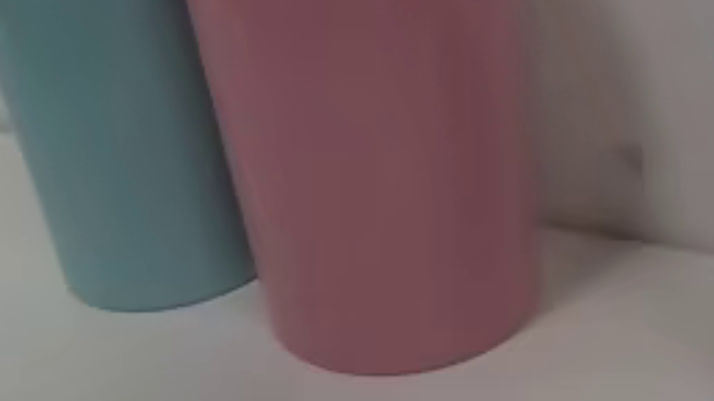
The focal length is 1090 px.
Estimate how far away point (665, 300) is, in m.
0.55
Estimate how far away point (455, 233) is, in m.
0.52
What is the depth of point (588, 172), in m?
0.61
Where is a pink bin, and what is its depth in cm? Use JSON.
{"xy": [361, 70], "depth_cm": 47.6}
